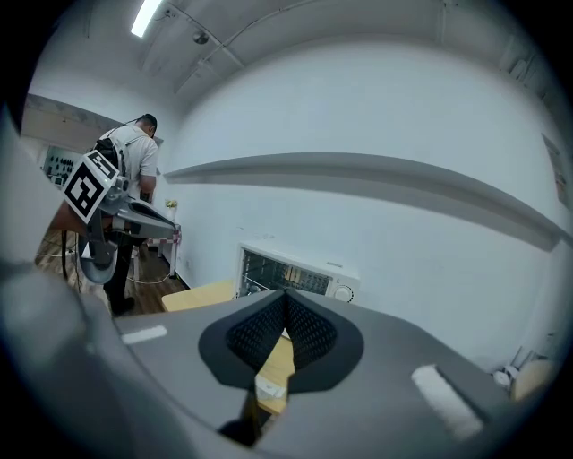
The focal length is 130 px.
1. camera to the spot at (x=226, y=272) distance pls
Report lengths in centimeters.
107.5 centimetres
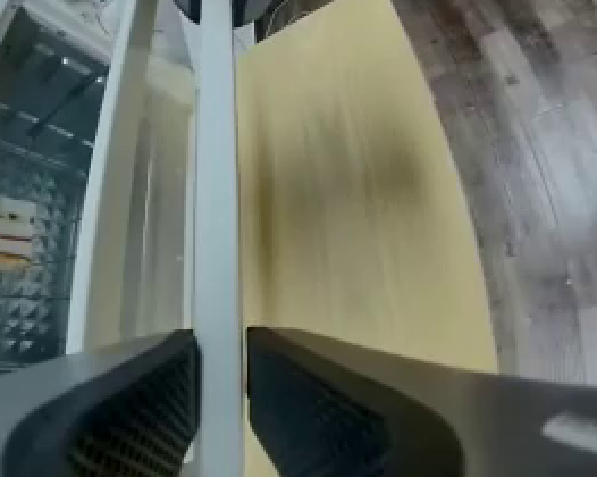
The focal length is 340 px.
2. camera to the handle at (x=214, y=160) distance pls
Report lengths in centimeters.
13.2 centimetres
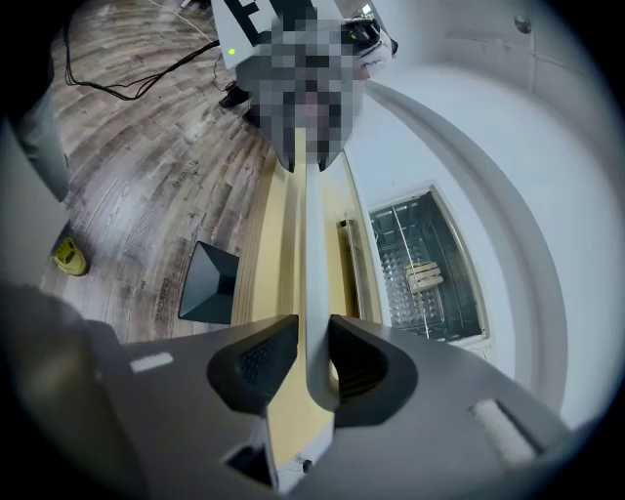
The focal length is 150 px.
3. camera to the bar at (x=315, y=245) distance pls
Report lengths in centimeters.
12.6 centimetres
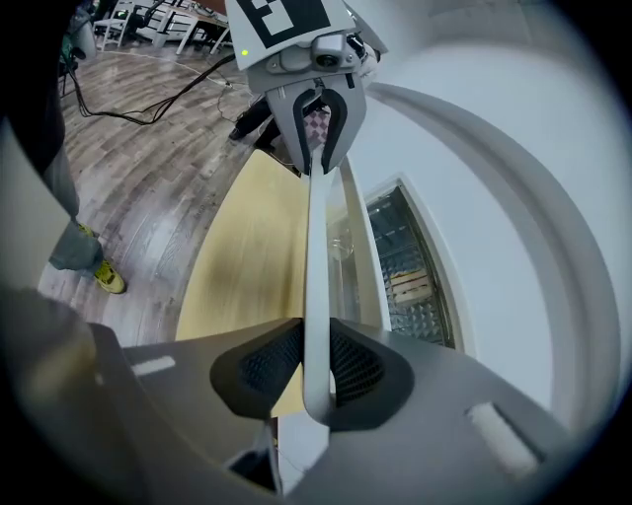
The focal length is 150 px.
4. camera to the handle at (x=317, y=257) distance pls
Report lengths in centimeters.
11.6 centimetres
